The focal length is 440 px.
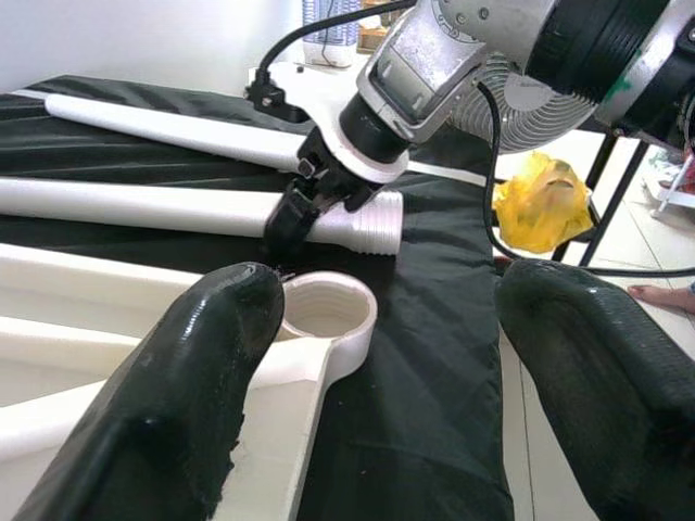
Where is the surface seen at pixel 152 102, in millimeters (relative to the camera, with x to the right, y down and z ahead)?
(-271, -217, 590)

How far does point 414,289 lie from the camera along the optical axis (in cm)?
35.5

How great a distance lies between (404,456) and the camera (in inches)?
9.47

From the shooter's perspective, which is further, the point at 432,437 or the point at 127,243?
the point at 127,243

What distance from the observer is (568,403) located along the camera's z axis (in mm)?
73

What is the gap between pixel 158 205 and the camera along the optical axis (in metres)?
0.361

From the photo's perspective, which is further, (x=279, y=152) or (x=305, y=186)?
(x=279, y=152)

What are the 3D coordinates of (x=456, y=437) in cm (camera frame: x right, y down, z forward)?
(6.1, 10.3, 25.1)

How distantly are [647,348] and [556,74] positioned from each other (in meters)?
0.199

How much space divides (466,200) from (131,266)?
1.128 ft

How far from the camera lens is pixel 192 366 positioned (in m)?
0.062

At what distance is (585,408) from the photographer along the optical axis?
6.9 cm

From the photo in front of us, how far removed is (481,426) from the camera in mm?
258

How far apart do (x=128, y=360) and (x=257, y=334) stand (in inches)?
1.11

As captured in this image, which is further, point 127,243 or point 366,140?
point 127,243

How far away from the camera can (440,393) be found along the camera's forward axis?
0.276m

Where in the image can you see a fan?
(532, 99)

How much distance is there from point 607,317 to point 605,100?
194 millimetres
